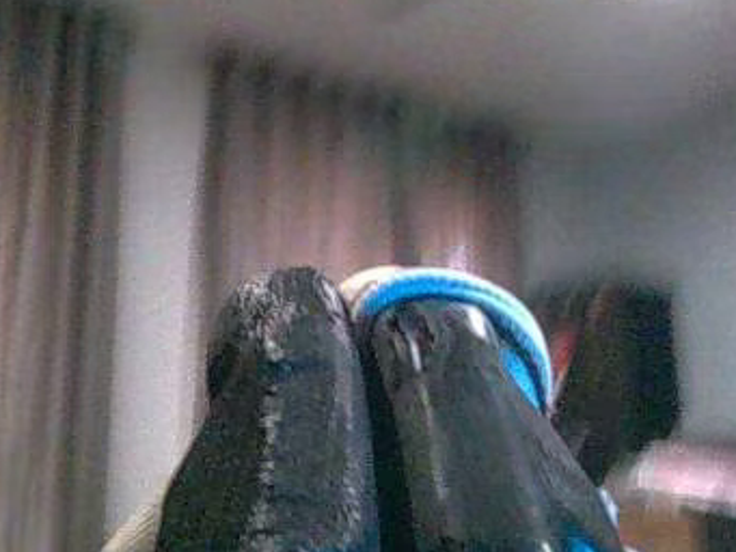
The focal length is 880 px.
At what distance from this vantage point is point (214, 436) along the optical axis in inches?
2.75

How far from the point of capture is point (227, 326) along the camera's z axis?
0.089 m

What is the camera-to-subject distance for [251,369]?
76 millimetres

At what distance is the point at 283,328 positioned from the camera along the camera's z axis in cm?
8.1

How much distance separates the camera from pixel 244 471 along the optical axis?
0.065 meters

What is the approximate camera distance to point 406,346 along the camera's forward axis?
0.082m

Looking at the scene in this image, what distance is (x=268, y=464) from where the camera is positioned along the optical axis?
0.065 m

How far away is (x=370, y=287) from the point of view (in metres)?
0.095

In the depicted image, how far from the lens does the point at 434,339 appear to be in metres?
0.082
